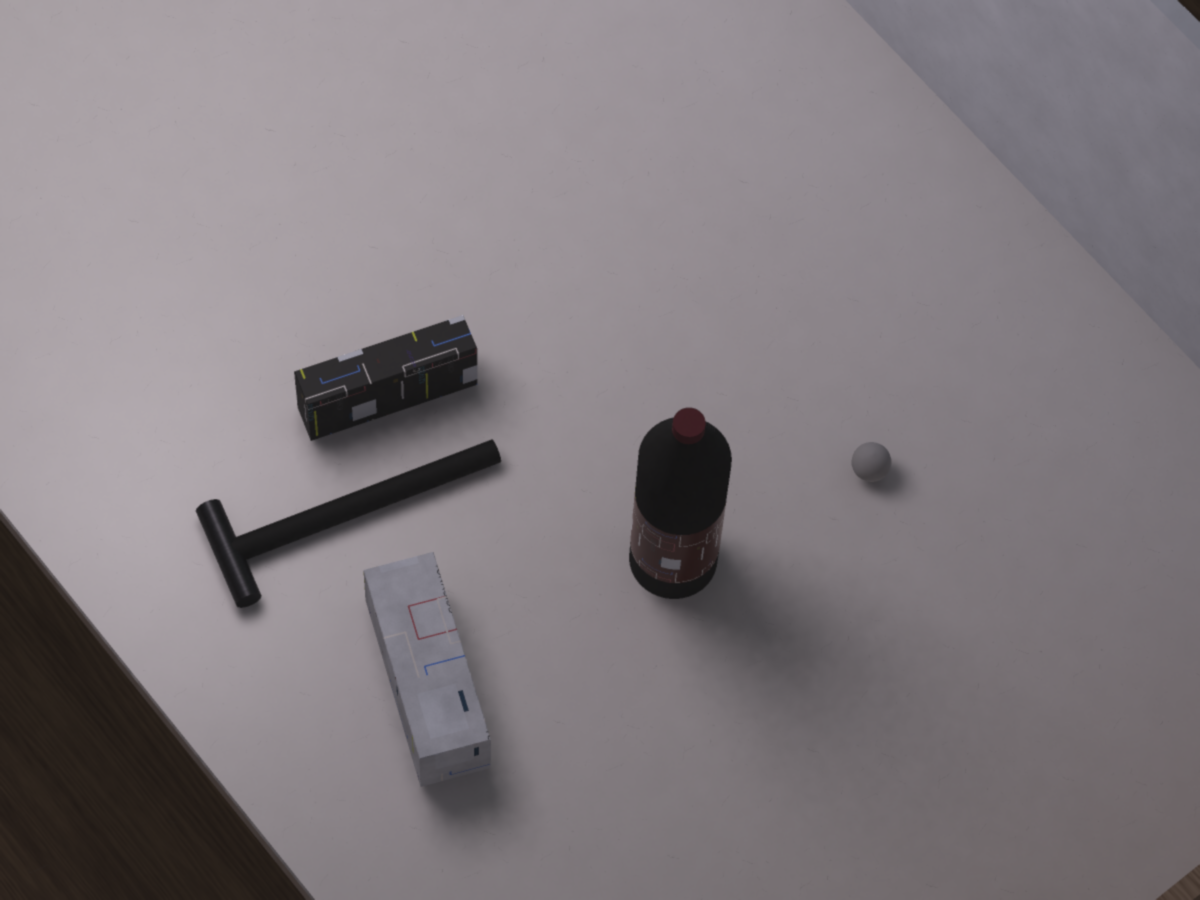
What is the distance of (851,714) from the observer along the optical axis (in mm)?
3667

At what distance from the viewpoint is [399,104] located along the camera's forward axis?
12.943ft

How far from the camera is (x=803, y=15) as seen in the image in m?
4.01

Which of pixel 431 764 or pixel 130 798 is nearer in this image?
pixel 431 764

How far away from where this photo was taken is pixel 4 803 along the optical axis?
450.5 centimetres

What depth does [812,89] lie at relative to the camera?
3968 millimetres

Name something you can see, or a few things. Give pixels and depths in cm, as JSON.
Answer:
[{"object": "box", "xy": [427, 669], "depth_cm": 359.2}]

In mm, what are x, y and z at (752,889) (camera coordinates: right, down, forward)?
(145, 419, 3588)

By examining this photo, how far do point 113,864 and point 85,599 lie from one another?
2.812 ft

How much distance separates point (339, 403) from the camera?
3.72 m

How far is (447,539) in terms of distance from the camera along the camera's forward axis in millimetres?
3734

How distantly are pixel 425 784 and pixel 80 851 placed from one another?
0.98 m

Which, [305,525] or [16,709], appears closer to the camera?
[305,525]

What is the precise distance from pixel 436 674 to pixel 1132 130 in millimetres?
855

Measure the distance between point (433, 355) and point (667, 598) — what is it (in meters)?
0.33

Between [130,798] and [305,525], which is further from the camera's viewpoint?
[130,798]

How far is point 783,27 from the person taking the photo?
4.00 metres

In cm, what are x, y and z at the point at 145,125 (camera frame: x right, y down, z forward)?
(-47.3, -33.8, 392.5)
